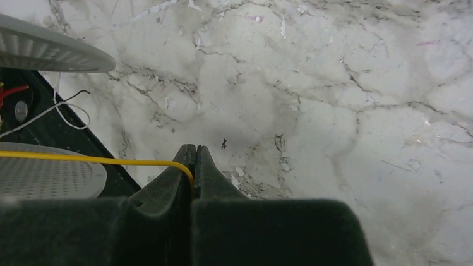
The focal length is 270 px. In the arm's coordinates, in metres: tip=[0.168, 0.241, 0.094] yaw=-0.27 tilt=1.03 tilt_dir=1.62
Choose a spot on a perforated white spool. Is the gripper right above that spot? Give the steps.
Perforated white spool: at (21, 177)
Going straight down, the gripper lands at: (249, 145)
Offset right in the picture ≈ -0.075 m
Offset up in the picture ≈ -0.013 m
Picture right, in the arm's axes = (cos(yaw), sin(yaw)) = (cos(-0.27), sin(-0.27)) = (0.964, -0.267)
Picture up, in the arm's axes = (-sin(yaw), cos(yaw)) = (0.267, 0.964)
Move = offset right × picture right + offset up × picture up = -0.075 × (0.964, -0.267) + (-0.013) × (0.267, 0.964) = (-0.076, 0.007) m
Target = tip + move = (0.168, 0.241) + (-0.076, 0.007) = (0.092, 0.248) m
Distance to move = √((-0.076)² + 0.007²) = 0.076 m
Lined up (within 0.02 m)? 0.076 ≥ 0.02, so no
